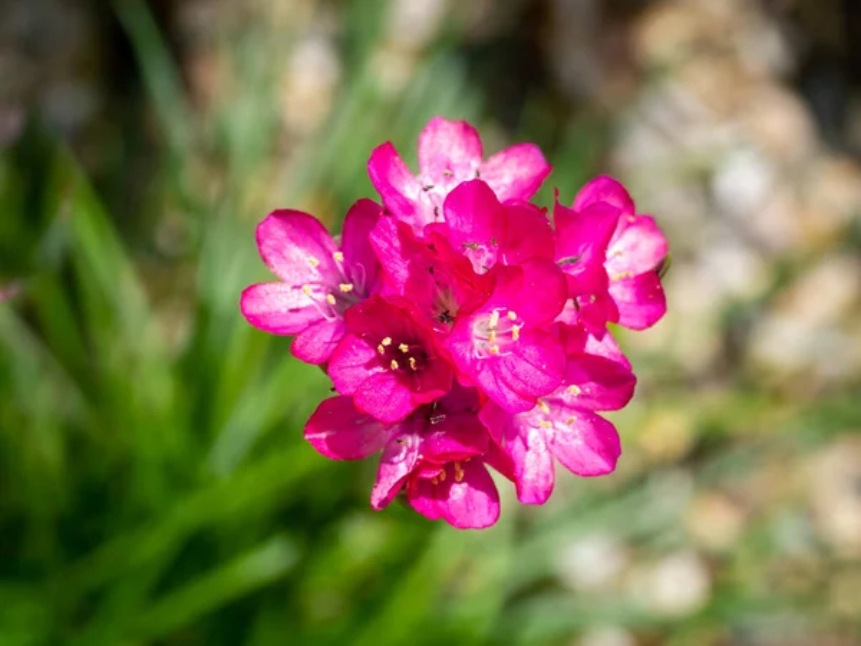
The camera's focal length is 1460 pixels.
Prompt: In the real world, how wide is the cluster of blossoms at <465, 322> in cm?
Response: 2.4cm

Prompt: Compute the depth of the cluster of blossoms at <465, 322> in camera coordinates. Measure in cm.
Response: 8.1cm

Prompt: So how far away from us is the sea thrift flower at <419, 455> in this picture in cm?
Response: 8.2cm

Prompt: Let me know the depth of the pink petal at <523, 452>. Measure in cm.
Response: 8.5cm

